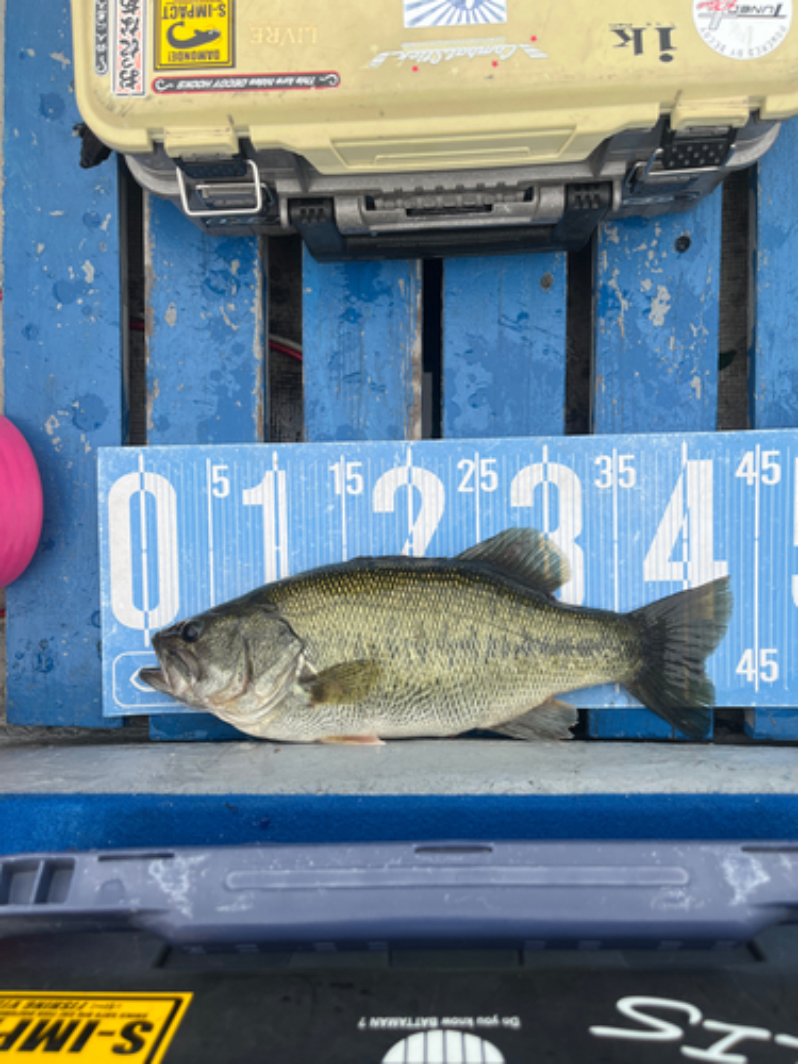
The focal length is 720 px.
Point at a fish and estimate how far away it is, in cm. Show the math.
Pixel: (437, 647)
Edge pixels: (139, 673), (722, 635)
Size in the image = √((722 − 139)² + (673 − 635)²) = 584 px
Actual size ≈ 42.5 cm
Distance from the camera = focal length × actual size ÷ size in the image = 720 × 42.5 ÷ 584 = 52.4 cm
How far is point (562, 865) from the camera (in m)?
0.434
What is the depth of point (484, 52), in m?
0.438
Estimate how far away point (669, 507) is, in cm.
57.3
